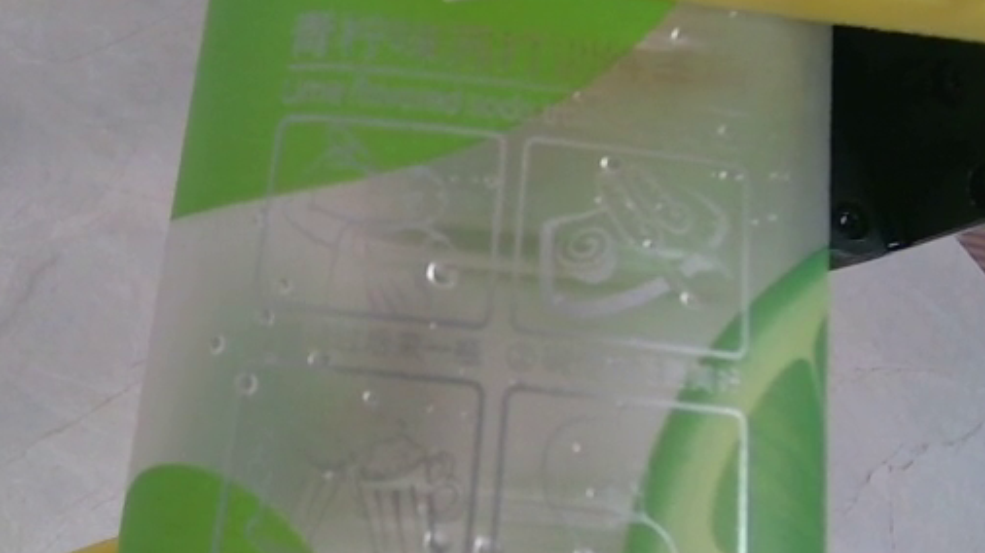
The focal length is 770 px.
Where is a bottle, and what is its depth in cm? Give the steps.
Pixel: (479, 454)
Edge pixels: (163, 274), (825, 278)
Size in pixels = sqrt((825 - 163)^2 + (278 - 274)^2) = 662 px
Physical size ≈ 5.2 cm
Distance = focal length * physical size / size in pixels = 770 * 5.2 / 662 = 6.0 cm
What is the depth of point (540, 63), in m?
0.060
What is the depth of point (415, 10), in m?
0.060
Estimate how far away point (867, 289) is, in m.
0.461
